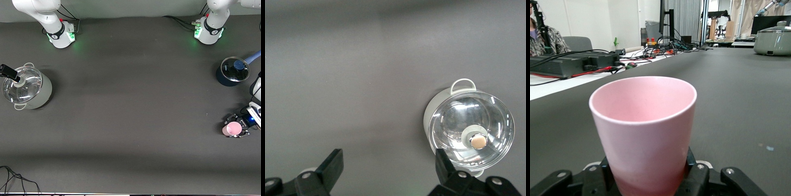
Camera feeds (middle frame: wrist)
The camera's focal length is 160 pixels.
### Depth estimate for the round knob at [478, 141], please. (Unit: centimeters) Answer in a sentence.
Measured from the camera, the round knob at [478, 141] is 39.2 centimeters away.

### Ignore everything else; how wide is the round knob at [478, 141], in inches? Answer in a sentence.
The width of the round knob at [478, 141] is 1.6 inches.

